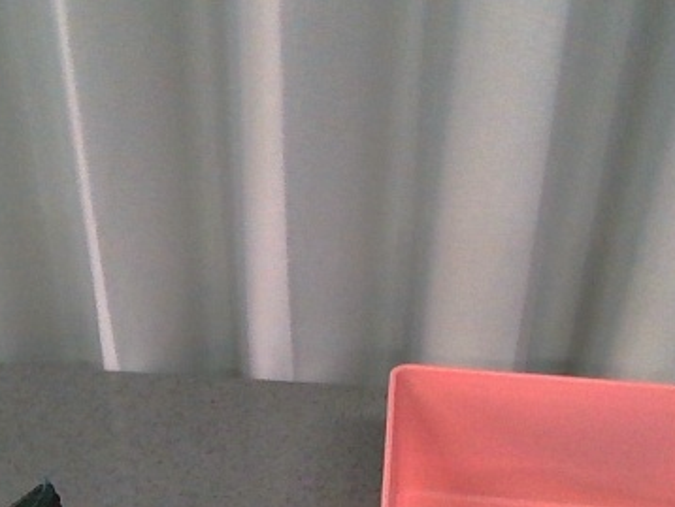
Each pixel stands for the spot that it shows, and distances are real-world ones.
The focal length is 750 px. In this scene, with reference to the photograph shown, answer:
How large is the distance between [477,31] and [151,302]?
13.90 inches

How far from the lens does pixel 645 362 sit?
649mm

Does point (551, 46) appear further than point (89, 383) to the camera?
No

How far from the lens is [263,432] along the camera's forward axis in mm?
601

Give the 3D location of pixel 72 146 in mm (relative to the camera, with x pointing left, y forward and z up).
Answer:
(211, 599, 85)

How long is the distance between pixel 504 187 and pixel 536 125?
2.05 inches

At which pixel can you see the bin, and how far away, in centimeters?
[427,500], 52.7 centimeters

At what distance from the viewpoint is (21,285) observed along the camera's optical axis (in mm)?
684

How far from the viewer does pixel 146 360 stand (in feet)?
2.28

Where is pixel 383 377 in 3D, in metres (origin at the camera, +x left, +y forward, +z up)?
(-0.042, 0.690, -0.116)

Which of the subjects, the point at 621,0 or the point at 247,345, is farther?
the point at 247,345

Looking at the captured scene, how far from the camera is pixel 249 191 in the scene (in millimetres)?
610

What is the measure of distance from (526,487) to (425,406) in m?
0.10

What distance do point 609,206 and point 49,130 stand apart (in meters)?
0.46

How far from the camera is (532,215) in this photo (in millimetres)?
603

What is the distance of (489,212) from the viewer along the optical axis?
1.987 ft

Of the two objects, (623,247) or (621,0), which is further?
(623,247)

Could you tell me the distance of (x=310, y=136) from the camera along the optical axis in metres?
0.58
